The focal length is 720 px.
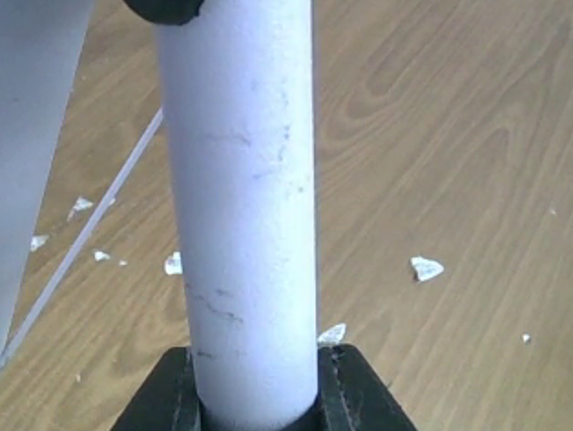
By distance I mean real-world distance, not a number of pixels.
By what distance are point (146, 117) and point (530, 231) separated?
214mm

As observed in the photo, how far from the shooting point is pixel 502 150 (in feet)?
1.362

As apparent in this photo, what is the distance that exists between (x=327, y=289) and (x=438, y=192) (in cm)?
9.2

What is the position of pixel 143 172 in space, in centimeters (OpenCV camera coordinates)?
(-6.4, -1.9, 31.8)

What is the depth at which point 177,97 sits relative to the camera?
0.063 m

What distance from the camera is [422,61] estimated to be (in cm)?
42.3

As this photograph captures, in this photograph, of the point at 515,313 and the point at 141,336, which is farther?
the point at 515,313

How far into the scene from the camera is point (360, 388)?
0.250 feet

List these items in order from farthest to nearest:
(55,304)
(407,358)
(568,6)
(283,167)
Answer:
1. (568,6)
2. (407,358)
3. (55,304)
4. (283,167)

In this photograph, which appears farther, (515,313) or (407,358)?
(515,313)

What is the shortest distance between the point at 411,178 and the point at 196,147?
0.323m

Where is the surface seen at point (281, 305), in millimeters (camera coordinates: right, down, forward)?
(0, 9, 71)

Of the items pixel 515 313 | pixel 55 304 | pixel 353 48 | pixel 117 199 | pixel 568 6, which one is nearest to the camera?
pixel 55 304

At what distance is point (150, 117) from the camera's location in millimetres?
332

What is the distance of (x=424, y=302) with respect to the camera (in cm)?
34.8

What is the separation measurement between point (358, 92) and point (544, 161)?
122mm

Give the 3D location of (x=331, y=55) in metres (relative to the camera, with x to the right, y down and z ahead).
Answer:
(0.025, -0.090, 0.395)

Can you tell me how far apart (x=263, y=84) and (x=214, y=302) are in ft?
0.075

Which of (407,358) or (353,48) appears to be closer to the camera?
(407,358)

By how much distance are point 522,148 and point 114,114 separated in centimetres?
23.9

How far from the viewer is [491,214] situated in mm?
390

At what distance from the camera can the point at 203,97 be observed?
0.201 feet

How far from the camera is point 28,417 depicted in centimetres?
25.9
